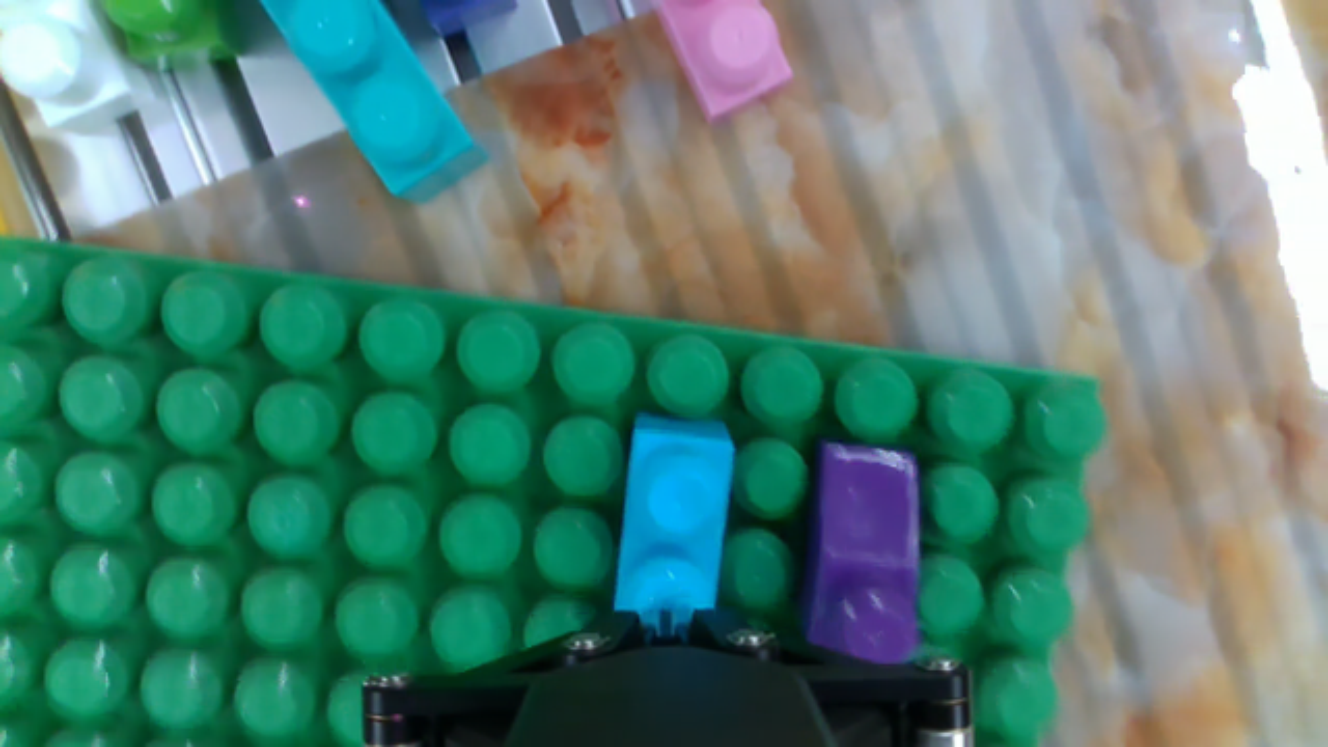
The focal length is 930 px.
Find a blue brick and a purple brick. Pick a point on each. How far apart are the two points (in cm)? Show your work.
Blue brick: pixel (675, 515), depth ≈ 28.7 cm
Purple brick: pixel (862, 550), depth ≈ 29.9 cm
Offset in the image plane ≈ 6.1 cm
Depth offset = 29.9 - 28.7 = 1.2 cm
Straight-line distance = √(offset in the image plane² + depth offset²) = √(6.1² + 1.2²) = 6.2 cm
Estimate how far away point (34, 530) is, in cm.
31.7
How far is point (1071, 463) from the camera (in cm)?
32.7
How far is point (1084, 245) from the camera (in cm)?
35.3
